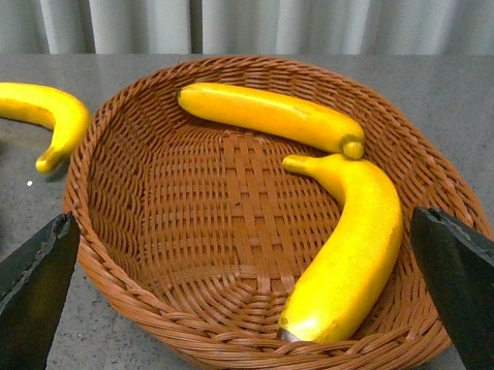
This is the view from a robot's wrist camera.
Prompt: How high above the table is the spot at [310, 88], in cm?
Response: 5.5

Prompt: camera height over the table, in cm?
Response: 23.1

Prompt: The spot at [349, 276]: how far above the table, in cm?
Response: 4.9

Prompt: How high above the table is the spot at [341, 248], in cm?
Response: 5.0

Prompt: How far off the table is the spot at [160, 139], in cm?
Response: 1.8

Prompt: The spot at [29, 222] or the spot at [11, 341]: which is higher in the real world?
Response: spot at [11, 341]

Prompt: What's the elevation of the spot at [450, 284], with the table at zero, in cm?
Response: 15.7

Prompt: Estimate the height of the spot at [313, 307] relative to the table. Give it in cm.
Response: 4.8

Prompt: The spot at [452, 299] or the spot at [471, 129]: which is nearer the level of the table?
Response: spot at [471, 129]

